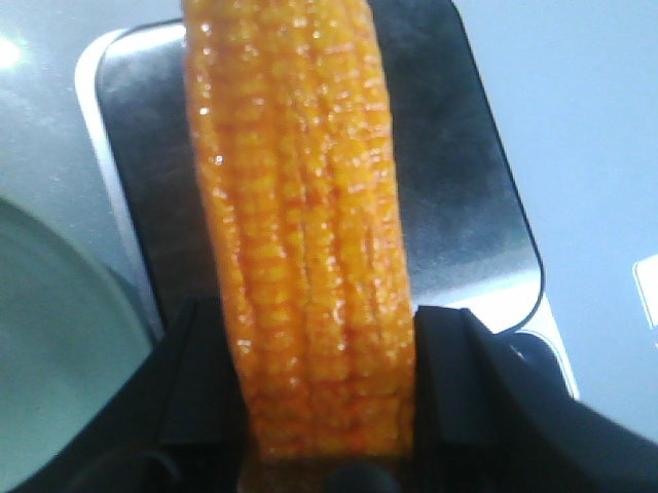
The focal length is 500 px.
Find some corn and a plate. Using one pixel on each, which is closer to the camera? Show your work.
Corn: pixel (289, 105), depth: about 9.0 cm
Plate: pixel (74, 341), depth: about 17.8 cm
Comparison: 9.0 < 17.8
Answer: corn
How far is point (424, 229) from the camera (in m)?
0.184
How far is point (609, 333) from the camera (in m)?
0.243
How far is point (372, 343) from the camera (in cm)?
9.2
